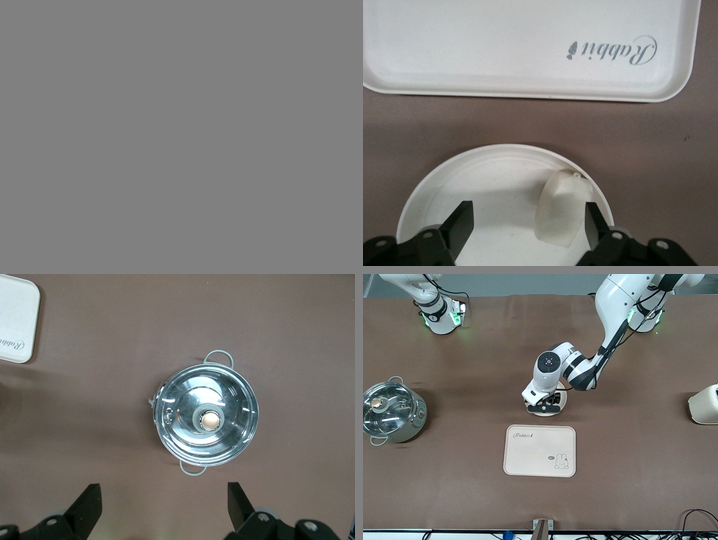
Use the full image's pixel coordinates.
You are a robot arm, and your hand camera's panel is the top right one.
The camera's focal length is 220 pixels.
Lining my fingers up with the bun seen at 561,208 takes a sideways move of 1.0 inches right.
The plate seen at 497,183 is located 2.2 inches from the end effector's fingertips.
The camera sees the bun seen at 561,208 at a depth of 6.7 inches.
